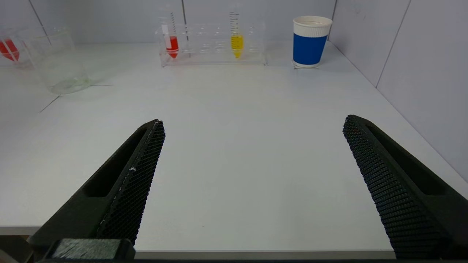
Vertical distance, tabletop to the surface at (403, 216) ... 14.3 centimeters
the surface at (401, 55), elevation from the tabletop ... 7.3 centimeters
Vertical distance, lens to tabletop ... 21.5 centimeters
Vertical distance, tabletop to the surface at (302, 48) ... 4.3 centimeters
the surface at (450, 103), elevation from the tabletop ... 5.9 centimeters
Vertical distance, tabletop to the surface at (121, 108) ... 0.0 centimeters
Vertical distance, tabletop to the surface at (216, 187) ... 0.0 centimeters
